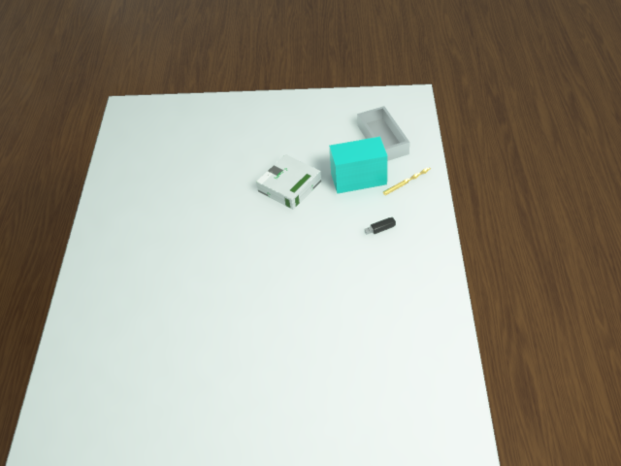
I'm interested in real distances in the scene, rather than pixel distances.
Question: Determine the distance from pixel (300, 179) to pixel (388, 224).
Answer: 0.164 m.

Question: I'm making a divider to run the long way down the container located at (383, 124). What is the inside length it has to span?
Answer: 0.092 m.

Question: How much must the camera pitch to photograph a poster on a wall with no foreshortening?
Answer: 49°.

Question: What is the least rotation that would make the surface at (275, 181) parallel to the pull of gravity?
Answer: 90°.

